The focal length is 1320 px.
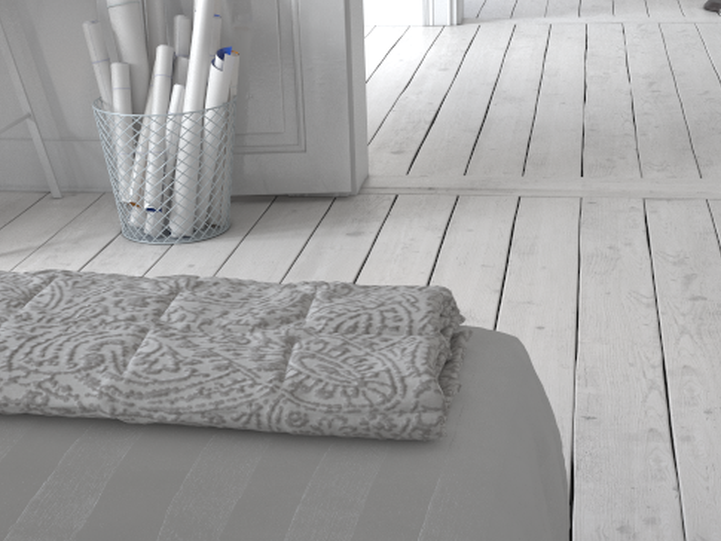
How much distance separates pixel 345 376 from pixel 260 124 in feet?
8.58

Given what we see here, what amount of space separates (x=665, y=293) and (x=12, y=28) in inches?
79.8

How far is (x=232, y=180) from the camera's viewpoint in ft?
12.3

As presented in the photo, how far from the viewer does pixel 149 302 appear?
1323 mm

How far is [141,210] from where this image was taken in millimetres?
3490

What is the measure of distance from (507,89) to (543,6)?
2.14 meters

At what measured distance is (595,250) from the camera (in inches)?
130

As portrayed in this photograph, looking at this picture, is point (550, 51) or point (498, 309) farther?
point (550, 51)

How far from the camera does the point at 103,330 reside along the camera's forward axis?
49.3 inches

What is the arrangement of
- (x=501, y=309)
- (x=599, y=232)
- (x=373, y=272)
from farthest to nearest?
1. (x=599, y=232)
2. (x=373, y=272)
3. (x=501, y=309)

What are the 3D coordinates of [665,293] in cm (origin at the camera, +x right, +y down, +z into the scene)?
(69, 5, 299)

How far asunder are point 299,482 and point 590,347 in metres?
1.71

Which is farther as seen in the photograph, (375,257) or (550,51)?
(550,51)

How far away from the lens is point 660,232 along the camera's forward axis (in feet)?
11.2

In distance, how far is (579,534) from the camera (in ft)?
6.59

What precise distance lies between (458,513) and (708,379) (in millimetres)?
1603

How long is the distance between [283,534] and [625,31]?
5613mm

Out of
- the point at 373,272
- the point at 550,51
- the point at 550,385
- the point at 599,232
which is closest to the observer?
the point at 550,385

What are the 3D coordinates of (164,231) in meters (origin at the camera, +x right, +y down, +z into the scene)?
(-0.52, -0.10, 3.54)

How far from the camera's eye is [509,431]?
1.21 meters

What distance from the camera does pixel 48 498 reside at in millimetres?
1047

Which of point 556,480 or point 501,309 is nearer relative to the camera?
point 556,480

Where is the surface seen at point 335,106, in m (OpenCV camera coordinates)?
(-0.07, -0.45, 3.68)
